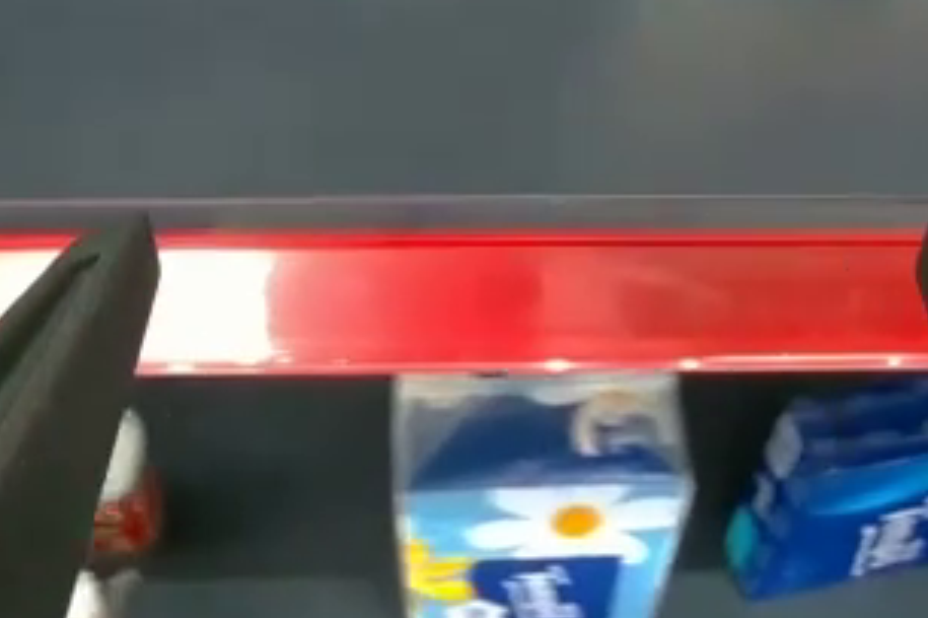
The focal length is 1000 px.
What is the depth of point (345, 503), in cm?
67.7
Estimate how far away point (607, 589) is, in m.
0.529
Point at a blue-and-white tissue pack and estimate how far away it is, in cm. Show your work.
Pixel: (537, 461)
Endpoints: (400, 519), (683, 519)
Size in pixels = 683 - 400 = 283 px
Actual size ≈ 13.5 cm
Depth = focal length · actual size / size in pixels = 1000 · 13.5 / 283 = 47.7 cm
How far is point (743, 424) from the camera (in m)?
0.710
